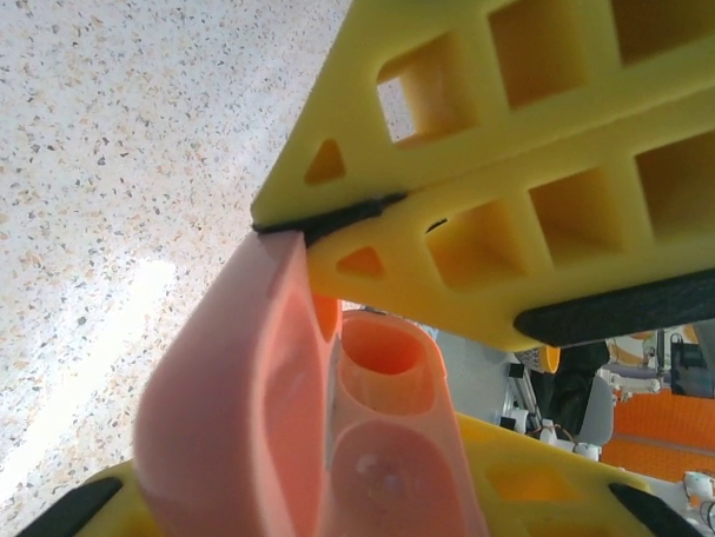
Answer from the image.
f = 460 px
Input: Tell me the distance from the viewpoint to point (26, 399). Tell me briefly.
Output: Around 0.181 meters.
Input: Tell me the distance from the viewpoint to point (332, 379). Tell me briefly.
Output: Around 0.066 meters.
Input: Tell me the distance from the viewpoint to point (222, 196). Tell me briefly.
Output: Around 0.264 meters.
Input: Tell me the distance from the viewpoint to point (628, 432). Tell me briefly.
Output: Around 3.115 meters.
Input: Tell me the distance from the viewpoint to point (337, 400). Tell me briefly.
Output: Around 0.064 meters.
Input: Tell me the distance from the viewpoint to point (608, 249). Tell me briefly.
Output: Around 0.053 meters.
